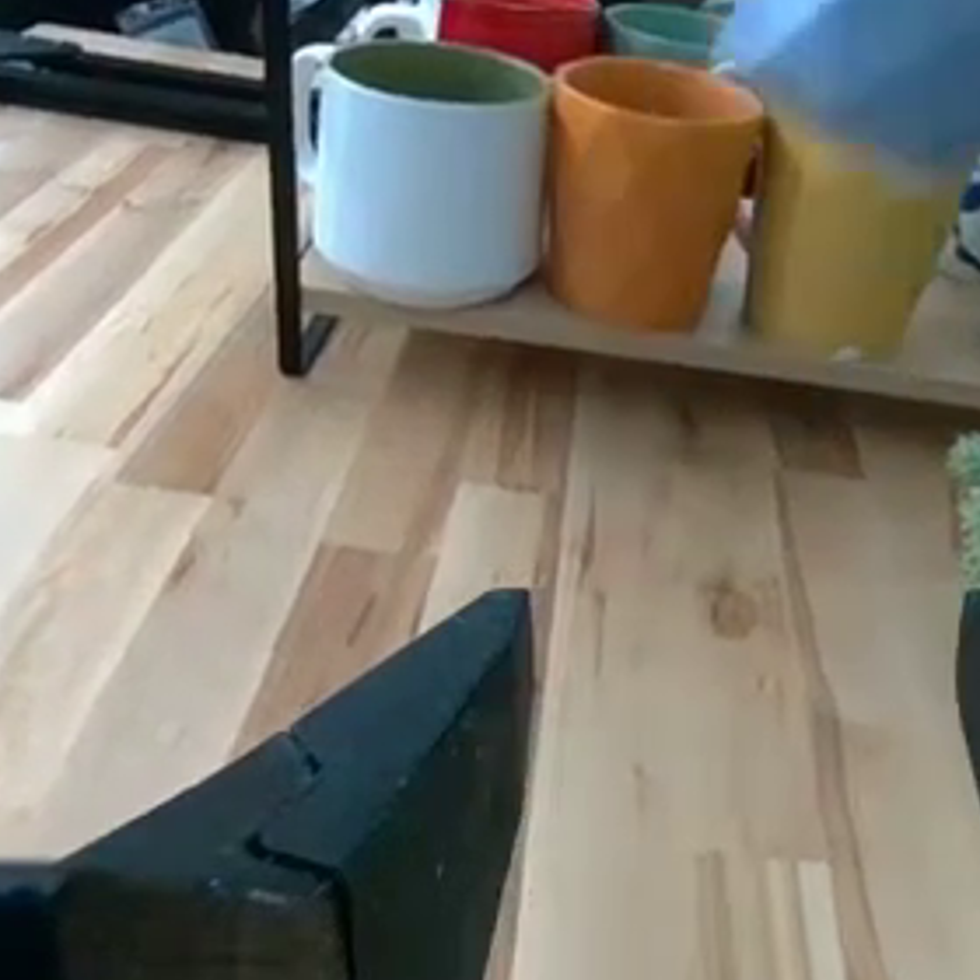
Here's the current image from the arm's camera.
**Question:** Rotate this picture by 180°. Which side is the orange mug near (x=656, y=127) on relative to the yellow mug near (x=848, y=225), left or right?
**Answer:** Right

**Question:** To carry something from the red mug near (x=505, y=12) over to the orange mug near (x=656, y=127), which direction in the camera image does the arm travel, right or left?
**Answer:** Right

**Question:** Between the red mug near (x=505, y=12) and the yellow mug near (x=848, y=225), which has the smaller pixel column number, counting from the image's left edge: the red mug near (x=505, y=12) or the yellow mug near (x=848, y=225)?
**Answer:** The red mug

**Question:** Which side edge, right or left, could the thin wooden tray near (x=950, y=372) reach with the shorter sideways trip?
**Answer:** Right

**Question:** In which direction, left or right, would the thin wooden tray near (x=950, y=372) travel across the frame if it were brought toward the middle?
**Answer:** Left

